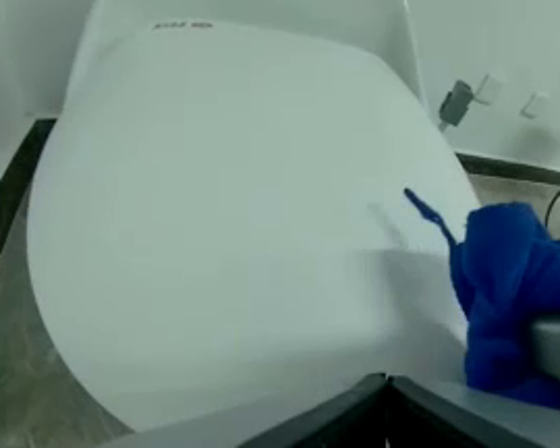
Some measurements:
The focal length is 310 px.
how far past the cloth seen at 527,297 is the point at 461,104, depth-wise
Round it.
approx. 52 centimetres
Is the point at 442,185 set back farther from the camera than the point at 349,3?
no
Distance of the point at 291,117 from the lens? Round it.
approx. 26 centimetres
